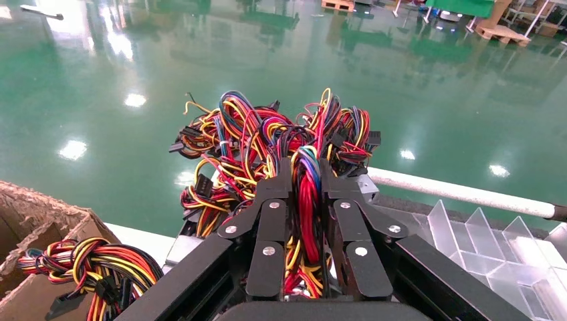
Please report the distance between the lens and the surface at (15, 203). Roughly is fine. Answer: 39 centimeters.
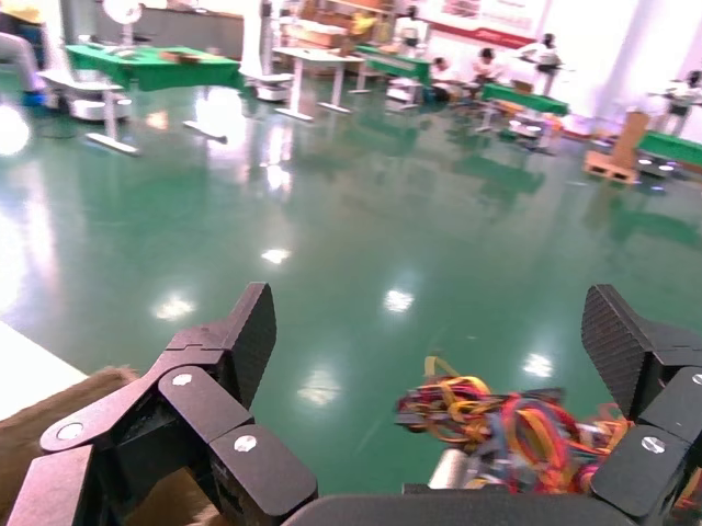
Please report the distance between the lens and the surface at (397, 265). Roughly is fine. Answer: 280 centimeters.
